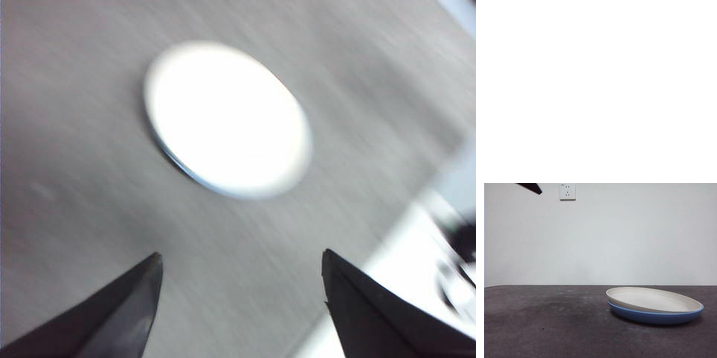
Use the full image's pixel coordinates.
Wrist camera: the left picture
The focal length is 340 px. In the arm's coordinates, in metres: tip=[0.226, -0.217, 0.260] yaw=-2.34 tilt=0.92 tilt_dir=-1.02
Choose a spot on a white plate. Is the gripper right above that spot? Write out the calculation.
White plate: at (227, 120)
Spot straight below the gripper: (169, 331)
Error right in the picture ≈ 0.046 m
Error up in the picture ≈ 0.250 m
Picture right, in the arm's axes = (cos(yaw), sin(yaw)) = (cos(-2.34), sin(-2.34)) = (-0.696, -0.718)
Picture up, in the arm's axes = (-sin(yaw), cos(yaw)) = (0.718, -0.696)
Move = error right × picture right + error up × picture up = 0.046 × (-0.696, -0.718) + 0.250 × (0.718, -0.696) = (0.147, -0.207) m
Target = tip + move = (0.226, -0.217) + (0.147, -0.207) = (0.373, -0.424) m
Distance to move = √(0.147² + (-0.207)²) = 0.254 m
Lined up (within 0.02 m)? 0.254 ≥ 0.02, so no
